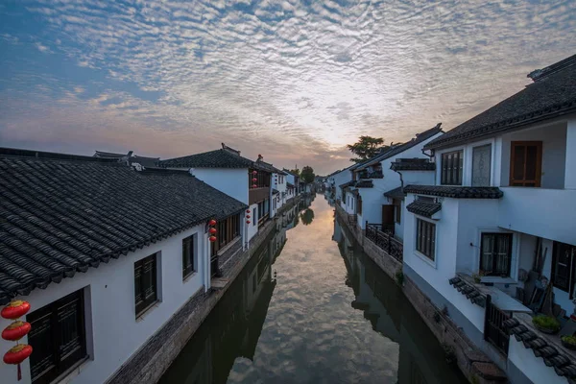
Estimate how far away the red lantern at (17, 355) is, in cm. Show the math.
Endpoints: (5, 363), (29, 345)
Actual span ~ 37.5 cm
Span in pixels = sqrt((29 - 5)**2 + (363 - 345)**2) = 30 px
Focal length ~ 280 px
Depth = focal length * actual span / span in pixels = 280 * 37.5 / 30 = 350.0 cm
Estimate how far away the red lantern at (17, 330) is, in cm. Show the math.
Endpoints: (3, 339), (28, 322)
Actual span ~ 36.2 cm
Span in pixels = sqrt((28 - 3)**2 + (339 - 322)**2) = 30 px
Depth = focal length * actual span / span in pixels = 280 * 36.2 / 30 = 337.9 cm
